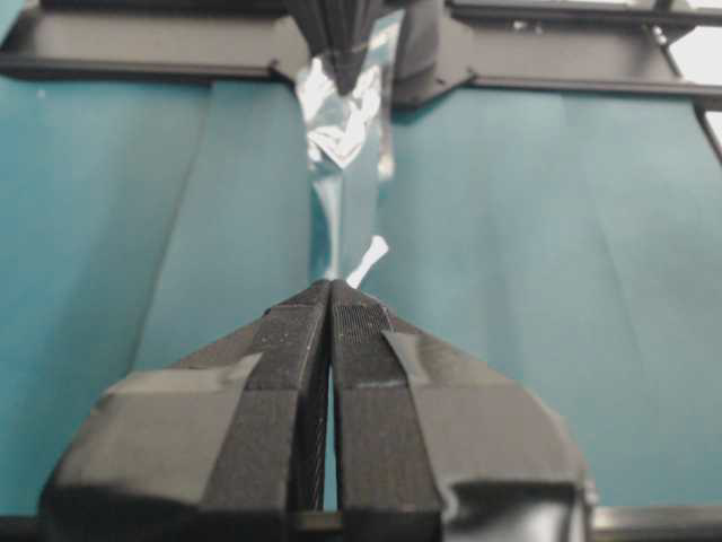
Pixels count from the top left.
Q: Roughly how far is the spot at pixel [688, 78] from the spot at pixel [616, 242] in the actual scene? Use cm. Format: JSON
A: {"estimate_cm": 30.2}
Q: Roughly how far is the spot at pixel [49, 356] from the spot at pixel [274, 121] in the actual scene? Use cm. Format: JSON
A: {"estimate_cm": 30.6}
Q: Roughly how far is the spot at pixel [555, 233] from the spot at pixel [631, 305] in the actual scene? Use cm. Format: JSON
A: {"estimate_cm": 8.6}
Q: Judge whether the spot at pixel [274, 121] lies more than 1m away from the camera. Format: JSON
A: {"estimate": false}
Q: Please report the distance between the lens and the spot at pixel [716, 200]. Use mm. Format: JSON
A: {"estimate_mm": 607}
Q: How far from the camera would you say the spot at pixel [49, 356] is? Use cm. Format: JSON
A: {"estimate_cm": 48.1}
